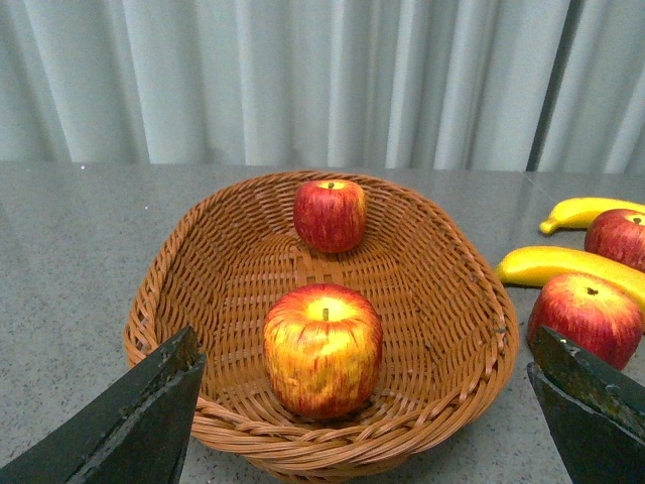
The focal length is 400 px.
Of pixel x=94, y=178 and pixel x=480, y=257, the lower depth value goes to pixel x=480, y=257.
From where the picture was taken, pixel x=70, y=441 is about 6.4 cm away.
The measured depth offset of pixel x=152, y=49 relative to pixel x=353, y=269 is 21.5 cm.
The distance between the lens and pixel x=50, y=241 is 44.6 cm.
